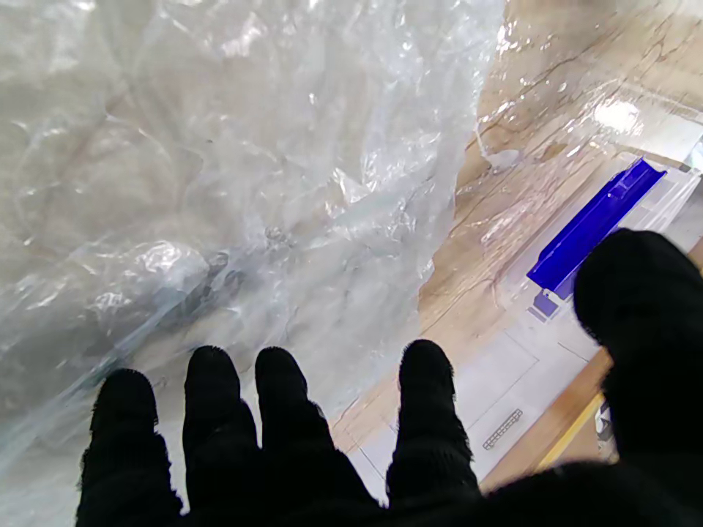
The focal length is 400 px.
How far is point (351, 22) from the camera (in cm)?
12.3
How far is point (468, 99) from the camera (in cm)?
17.3
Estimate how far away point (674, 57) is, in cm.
33.6
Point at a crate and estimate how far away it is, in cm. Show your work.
Location: (591, 219)
Edge pixels: (536, 284), (648, 165)
Size in pixels = √((648 - 536)² + (284 - 165)²) = 163 px
Actual size ≈ 16.2 cm
Depth = focal length × actual size / size in pixels = 400 × 16.2 / 163 = 39.8 cm
